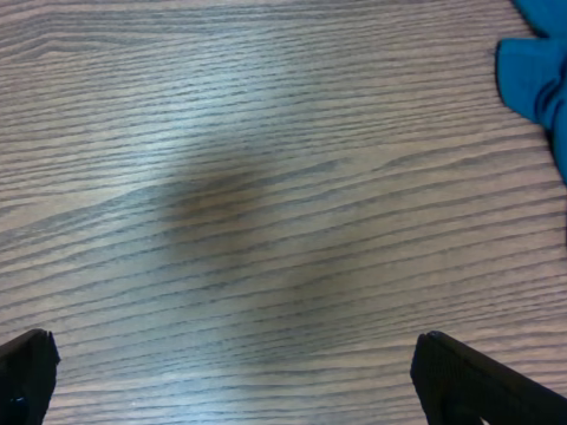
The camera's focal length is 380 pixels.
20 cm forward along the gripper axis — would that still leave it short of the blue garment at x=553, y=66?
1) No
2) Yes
1)

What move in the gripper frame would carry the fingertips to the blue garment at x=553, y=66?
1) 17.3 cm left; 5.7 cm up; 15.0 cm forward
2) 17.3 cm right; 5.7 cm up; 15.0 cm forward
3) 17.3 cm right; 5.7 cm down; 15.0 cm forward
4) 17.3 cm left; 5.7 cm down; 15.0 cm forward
2)

